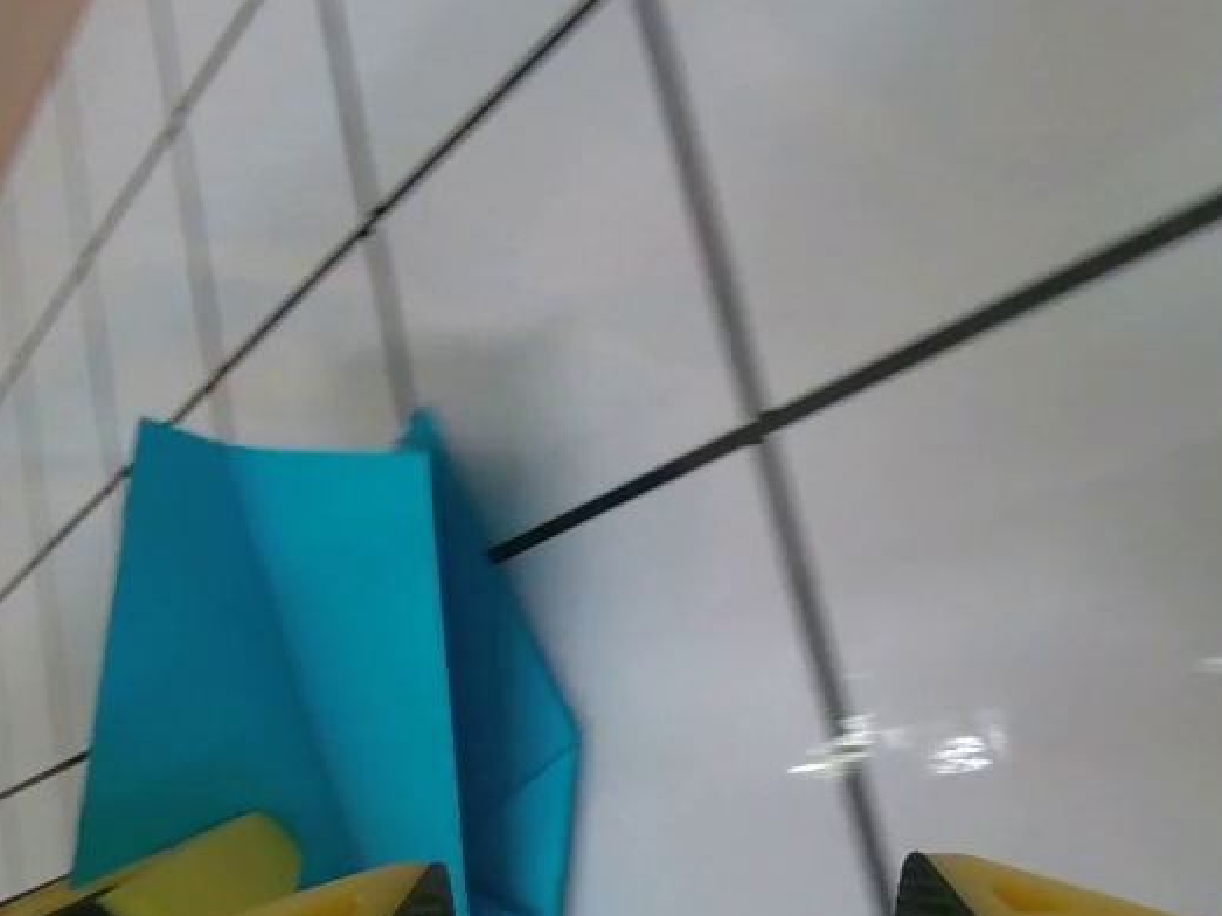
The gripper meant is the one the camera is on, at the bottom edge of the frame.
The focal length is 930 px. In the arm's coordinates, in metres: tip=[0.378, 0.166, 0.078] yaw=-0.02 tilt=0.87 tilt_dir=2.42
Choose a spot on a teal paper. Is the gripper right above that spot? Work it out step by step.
Teal paper: at (325, 667)
Spot straight below the gripper: (959, 802)
Offset right in the picture ≈ -0.119 m
Offset up in the picture ≈ 0.020 m
Picture right, in the arm's axes = (cos(yaw), sin(yaw)) = (cos(-0.02), sin(-0.02)) = (1.000, -0.020)
Picture up, in the arm's axes = (-sin(yaw), cos(yaw)) = (0.020, 1.000)
Move = offset right · picture right + offset up · picture up = -0.119 · (1.000, -0.020) + 0.020 · (0.020, 1.000) = (-0.119, 0.022) m
Goal = tip + move = (0.378, 0.166) + (-0.119, 0.022) = (0.259, 0.188) m
Distance to move = √((-0.119)² + 0.022²) = 0.121 m
Lined up (within 0.02 m)? 0.121 ≥ 0.02, so no
